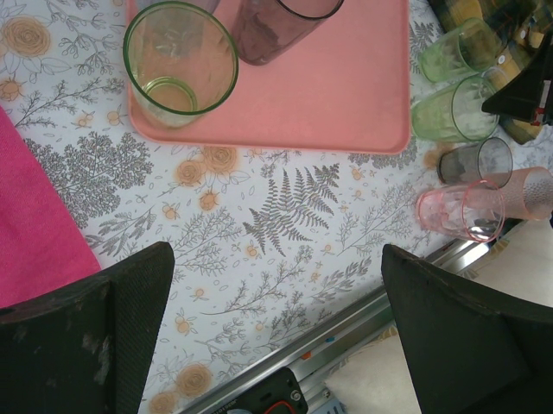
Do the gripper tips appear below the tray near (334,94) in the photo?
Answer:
Yes.
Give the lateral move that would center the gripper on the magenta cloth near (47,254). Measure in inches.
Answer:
Lining my fingers up with the magenta cloth near (47,254) takes a sideways move of 8.5in left.
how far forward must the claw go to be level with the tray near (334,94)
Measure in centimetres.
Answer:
The fingertips would draw level with the tray near (334,94) after a forward move of 33.2cm.
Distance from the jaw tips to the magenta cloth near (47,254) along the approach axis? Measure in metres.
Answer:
The along-axis distance from the fingertips to the magenta cloth near (47,254) works out to 0.086m.
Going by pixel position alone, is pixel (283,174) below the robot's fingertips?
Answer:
No.
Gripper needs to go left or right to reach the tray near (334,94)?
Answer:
Relative to my fingers, the tray near (334,94) is on my right.
